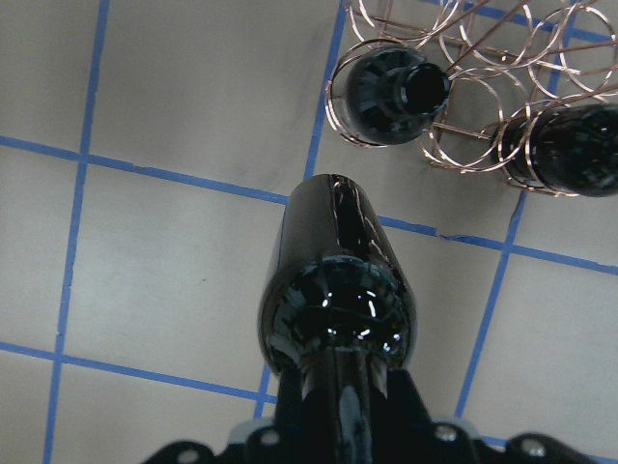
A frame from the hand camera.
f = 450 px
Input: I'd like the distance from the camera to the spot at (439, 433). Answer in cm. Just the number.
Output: 11.2
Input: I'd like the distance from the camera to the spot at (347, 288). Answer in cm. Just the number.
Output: 17.2
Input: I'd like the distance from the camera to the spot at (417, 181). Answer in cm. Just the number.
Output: 49.1
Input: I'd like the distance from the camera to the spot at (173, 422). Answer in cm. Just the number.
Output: 54.0
